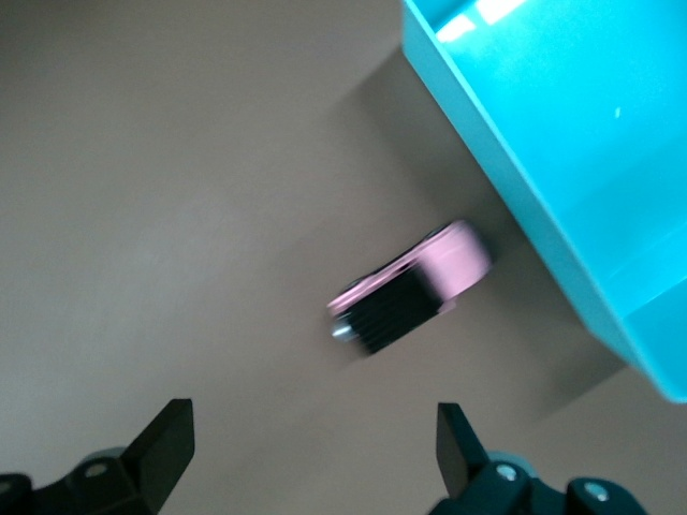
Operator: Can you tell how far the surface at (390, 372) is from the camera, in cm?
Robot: Somewhere near 38 centimetres.
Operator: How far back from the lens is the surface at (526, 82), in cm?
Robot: Somewhere near 33 centimetres.
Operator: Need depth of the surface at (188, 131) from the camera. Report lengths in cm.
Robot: Looks like 35 centimetres.
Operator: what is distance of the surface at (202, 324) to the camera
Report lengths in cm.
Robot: Its depth is about 37 centimetres.
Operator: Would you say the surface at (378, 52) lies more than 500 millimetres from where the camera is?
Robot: No.
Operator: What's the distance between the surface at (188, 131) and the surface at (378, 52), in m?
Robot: 0.17 metres or so.
